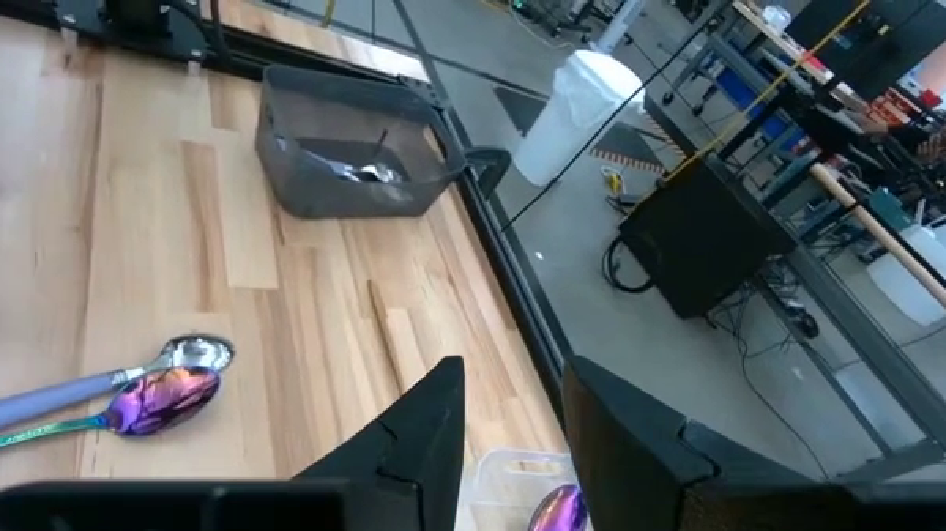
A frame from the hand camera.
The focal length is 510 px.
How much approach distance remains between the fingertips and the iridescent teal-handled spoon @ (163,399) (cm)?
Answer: 17.7 cm
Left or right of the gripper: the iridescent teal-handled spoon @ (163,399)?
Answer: left
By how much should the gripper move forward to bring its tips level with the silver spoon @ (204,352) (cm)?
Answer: 23.5 cm
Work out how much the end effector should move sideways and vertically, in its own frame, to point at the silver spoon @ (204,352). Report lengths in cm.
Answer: left: 20.6 cm; down: 11.9 cm
